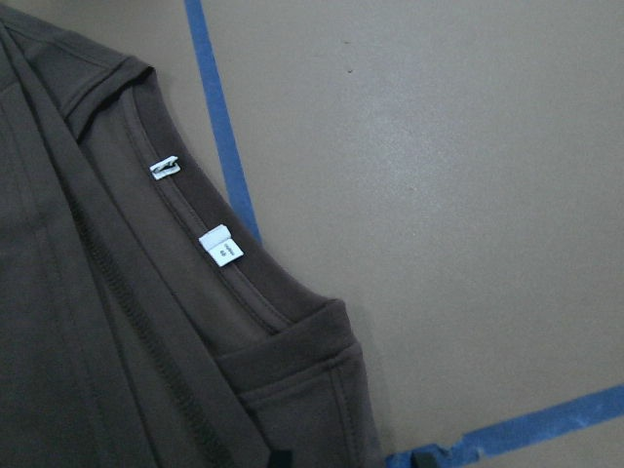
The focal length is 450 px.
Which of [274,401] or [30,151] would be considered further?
[30,151]

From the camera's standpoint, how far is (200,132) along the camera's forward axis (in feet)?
0.780

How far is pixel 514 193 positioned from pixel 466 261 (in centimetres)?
4.1

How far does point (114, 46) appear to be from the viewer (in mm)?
271

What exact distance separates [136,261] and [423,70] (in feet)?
0.575

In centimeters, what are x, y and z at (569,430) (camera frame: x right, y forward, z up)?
(9.4, 16.5, -7.3)

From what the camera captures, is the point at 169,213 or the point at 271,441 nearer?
the point at 271,441

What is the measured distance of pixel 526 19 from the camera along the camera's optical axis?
0.248m

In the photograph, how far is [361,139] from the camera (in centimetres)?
22.6

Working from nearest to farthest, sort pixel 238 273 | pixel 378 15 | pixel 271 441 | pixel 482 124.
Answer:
1. pixel 271 441
2. pixel 238 273
3. pixel 482 124
4. pixel 378 15

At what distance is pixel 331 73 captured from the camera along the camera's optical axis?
0.805 feet

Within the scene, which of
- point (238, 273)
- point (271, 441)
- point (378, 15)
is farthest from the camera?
point (378, 15)

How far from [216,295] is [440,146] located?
0.127m

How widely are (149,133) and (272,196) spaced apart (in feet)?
0.257

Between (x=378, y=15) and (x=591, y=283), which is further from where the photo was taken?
(x=378, y=15)

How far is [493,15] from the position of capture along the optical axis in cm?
25.1

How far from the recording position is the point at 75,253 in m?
0.213

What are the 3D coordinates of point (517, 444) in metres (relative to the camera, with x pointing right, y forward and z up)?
(0.075, 0.164, -0.077)

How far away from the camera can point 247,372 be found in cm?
18.3

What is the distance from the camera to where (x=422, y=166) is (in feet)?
0.710

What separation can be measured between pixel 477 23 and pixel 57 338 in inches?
10.45

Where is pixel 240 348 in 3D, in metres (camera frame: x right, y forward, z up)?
(-0.030, 0.188, -0.048)

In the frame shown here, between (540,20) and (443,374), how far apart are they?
0.655 ft
